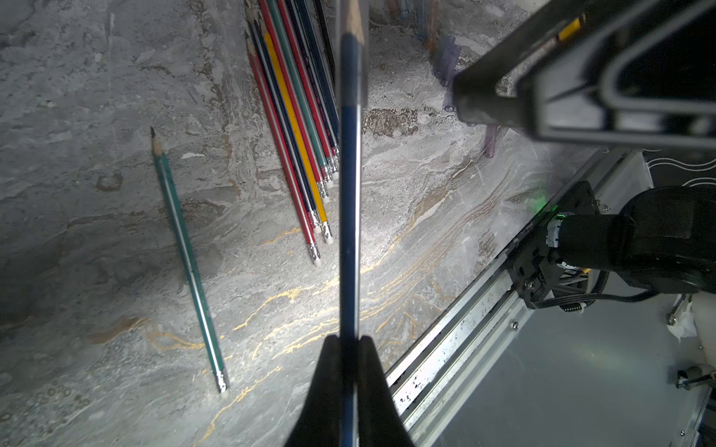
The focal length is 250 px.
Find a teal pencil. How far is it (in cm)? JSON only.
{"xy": [185, 256], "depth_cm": 17.5}
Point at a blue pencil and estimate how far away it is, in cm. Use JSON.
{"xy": [349, 216], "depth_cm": 9.0}
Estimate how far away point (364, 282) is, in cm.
23.2
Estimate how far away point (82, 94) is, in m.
0.162
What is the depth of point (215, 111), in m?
0.191
